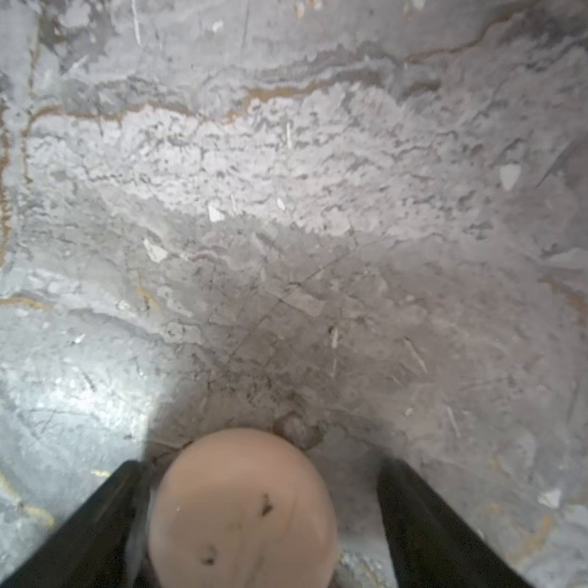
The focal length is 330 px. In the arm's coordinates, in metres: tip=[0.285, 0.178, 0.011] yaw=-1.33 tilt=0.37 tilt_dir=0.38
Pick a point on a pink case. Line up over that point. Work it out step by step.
Pink case: pixel (242, 503)
Spot straight below the gripper: (268, 477)
Error right in the image ≈ -0.005 m
Error up in the image ≈ 0.006 m (measured parallel to the ground, though from here the point appears below the landing spot)
Image right, in the arm's axes = (cos(yaw), sin(yaw)) = (cos(-1.33), sin(-1.33)) = (0.238, -0.971)
Image up, in the arm's axes = (-sin(yaw), cos(yaw)) = (0.971, 0.238)
Move = error right × image right + error up × image up = -0.005 × (0.238, -0.971) + 0.006 × (0.971, 0.238) = (0.005, 0.006) m
Goal = tip + move = (0.285, 0.178) + (0.005, 0.006) = (0.290, 0.184) m
Length of the move = √(0.005² + 0.006²) = 0.008 m
Lined up to begin with (within 0.02 m)? 0.008 < 0.02, so yes
